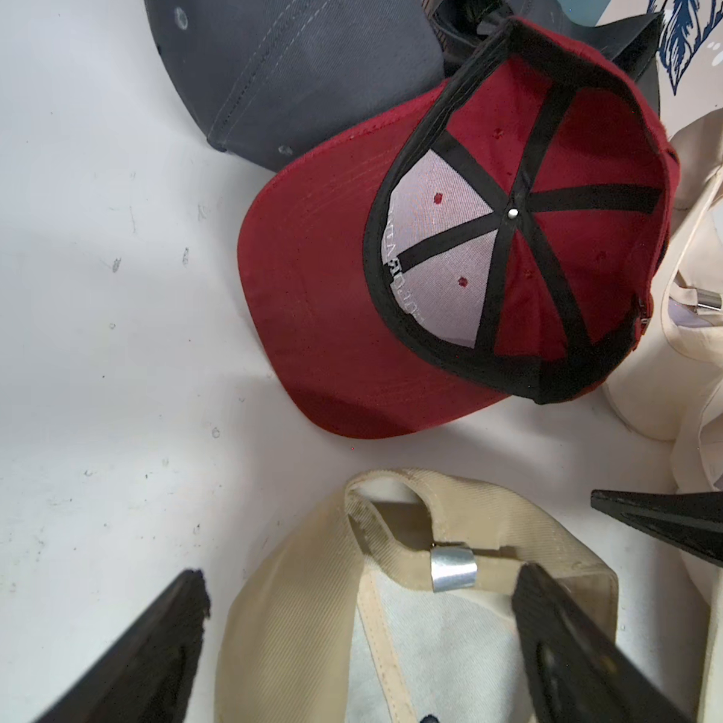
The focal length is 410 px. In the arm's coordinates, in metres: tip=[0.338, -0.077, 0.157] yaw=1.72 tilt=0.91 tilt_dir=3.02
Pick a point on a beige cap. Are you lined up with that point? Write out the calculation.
Beige cap: at (373, 623)
Where the gripper would land if lowered straight down: (269, 556)
Gap right in the picture: about 0.060 m
Gap up in the picture: about -0.033 m
Picture right, in the arm's axes = (cos(yaw), sin(yaw)) = (cos(1.72), sin(1.72)) = (-0.149, 0.989)
Picture up, in the arm's axes = (-sin(yaw), cos(yaw)) = (-0.989, -0.149)
Move = gap right * picture right + gap up * picture up = 0.060 * (-0.149, 0.989) + (-0.033) * (-0.989, -0.149) = (0.024, 0.064) m
New position = tip + move = (0.338, -0.077) + (0.024, 0.064) = (0.362, -0.013) m
Distance to move = sqrt(0.024^2 + 0.064^2) = 0.068 m
Lined up (within 0.02 m)? 0.068 >= 0.02, so no
